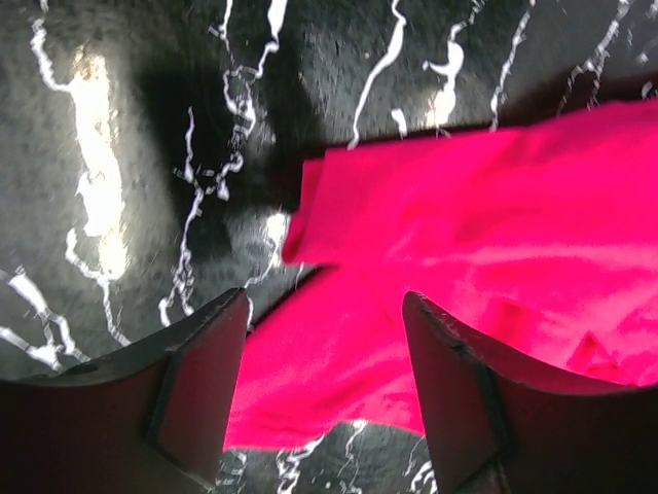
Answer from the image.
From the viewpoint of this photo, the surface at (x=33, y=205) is thirteen centimetres away.
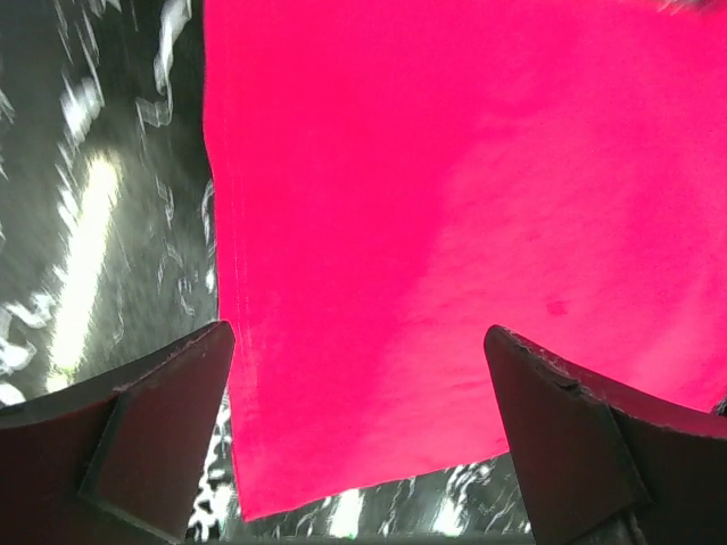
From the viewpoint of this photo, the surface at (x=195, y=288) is thirty centimetres away.
